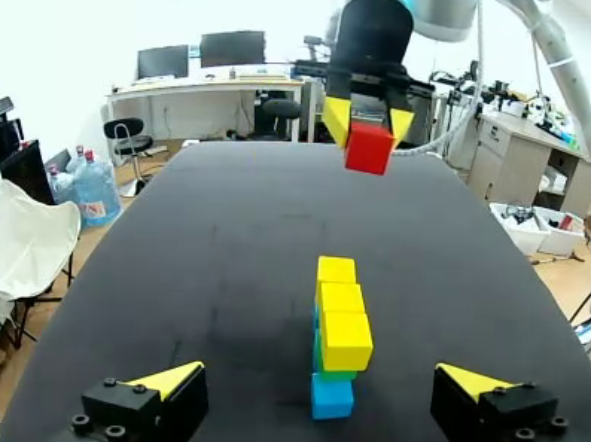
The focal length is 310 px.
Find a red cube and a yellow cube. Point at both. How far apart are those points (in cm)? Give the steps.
Red cube: pixel (368, 151), depth ≈ 21.3 cm
Yellow cube: pixel (344, 329), depth ≈ 20.8 cm
Gap across the image ≈ 12.6 cm
Depth gap = 21.3 - 20.8 = 0.5 cm
Straight-line distance = √(gap across the image² + depth gap²) = √(12.6² + 0.5²) = 12.6 cm
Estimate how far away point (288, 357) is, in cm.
28.7
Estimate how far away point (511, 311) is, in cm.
35.0
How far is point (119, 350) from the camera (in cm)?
26.6
